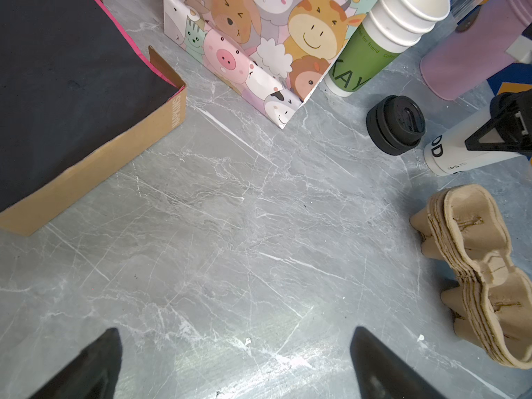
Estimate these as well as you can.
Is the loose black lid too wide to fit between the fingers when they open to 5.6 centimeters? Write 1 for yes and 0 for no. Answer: 1
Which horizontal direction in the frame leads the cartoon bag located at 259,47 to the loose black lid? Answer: Right.
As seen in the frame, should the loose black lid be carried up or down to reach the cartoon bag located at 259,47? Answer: Up.
